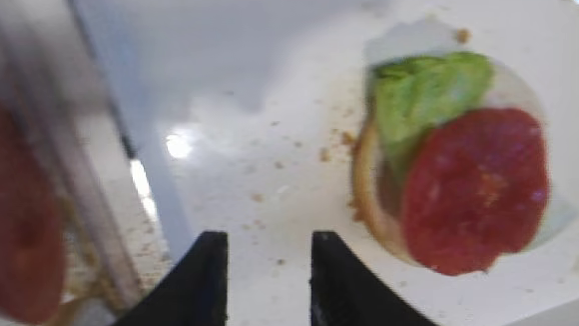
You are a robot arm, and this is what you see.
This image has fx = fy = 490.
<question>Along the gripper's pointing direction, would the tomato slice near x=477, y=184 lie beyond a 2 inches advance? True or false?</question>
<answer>true</answer>
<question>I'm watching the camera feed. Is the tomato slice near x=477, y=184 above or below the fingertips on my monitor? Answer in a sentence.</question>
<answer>The tomato slice near x=477, y=184 appears above the fingertips in the image.</answer>
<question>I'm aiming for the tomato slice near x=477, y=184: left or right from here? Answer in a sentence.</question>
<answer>The tomato slice near x=477, y=184 lies to the gripper's right.</answer>
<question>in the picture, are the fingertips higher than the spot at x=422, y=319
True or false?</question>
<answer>True.</answer>
